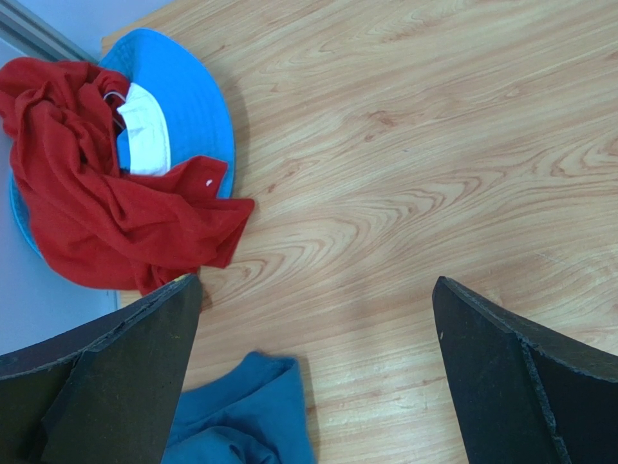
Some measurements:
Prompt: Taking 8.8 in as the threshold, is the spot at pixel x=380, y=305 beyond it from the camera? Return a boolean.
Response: True

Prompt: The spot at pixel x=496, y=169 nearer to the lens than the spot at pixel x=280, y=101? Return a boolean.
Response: True

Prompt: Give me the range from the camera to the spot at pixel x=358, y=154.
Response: ~14.0 in.

